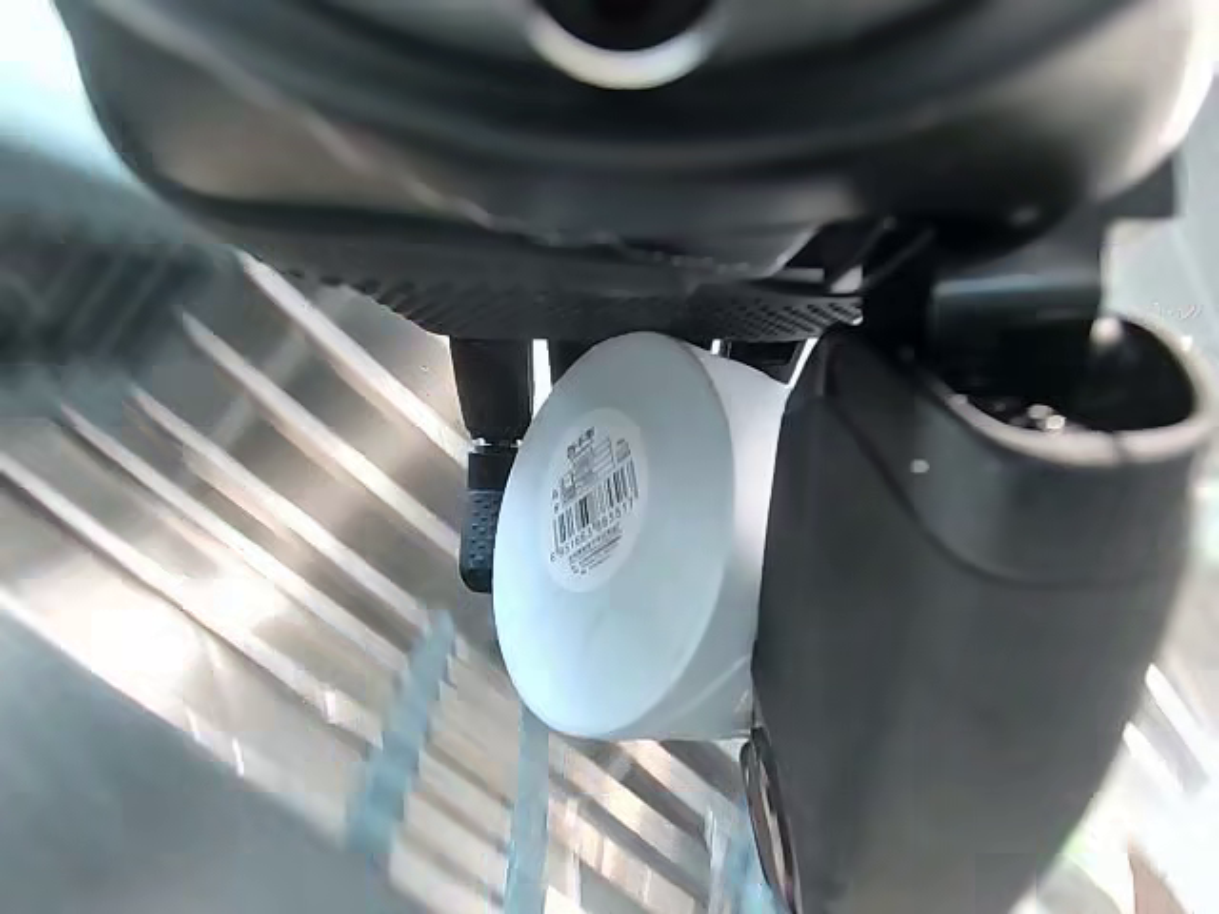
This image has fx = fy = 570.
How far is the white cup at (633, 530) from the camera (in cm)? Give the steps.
Real size ≈ 6.0 cm
Edges: (611, 738), (655, 336)
Apparent size = √((655 - 611)² + (738 - 336)²) = 404 px
Depth = focal length · real size / apparent size = 570 · 6.0 / 404 = 8.5 cm
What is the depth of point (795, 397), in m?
0.062
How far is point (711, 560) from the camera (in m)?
0.071
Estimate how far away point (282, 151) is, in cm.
4.5
